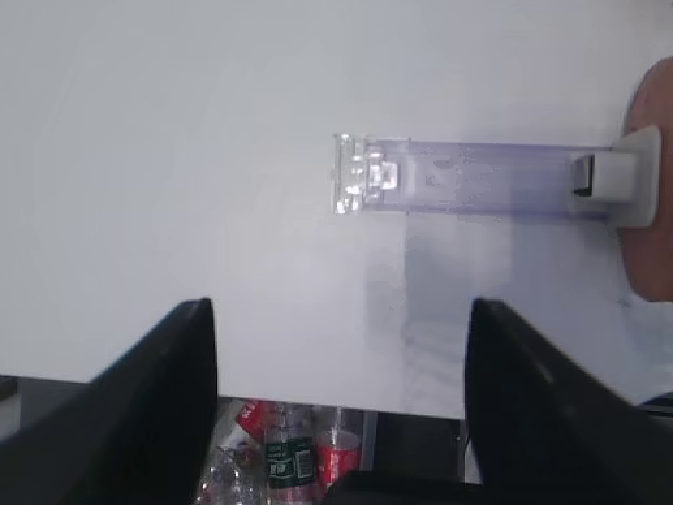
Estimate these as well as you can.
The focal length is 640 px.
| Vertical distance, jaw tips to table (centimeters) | 18.4 |
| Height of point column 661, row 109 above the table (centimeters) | 6.0 |
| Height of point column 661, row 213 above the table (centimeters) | 6.4 |
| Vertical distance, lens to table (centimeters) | 30.5 |
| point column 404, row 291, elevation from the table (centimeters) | 0.0 |
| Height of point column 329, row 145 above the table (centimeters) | 0.0 |
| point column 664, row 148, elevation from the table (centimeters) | 6.4 |
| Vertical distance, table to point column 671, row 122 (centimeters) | 7.0 |
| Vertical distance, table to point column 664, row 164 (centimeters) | 6.5 |
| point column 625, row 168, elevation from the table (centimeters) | 4.3 |
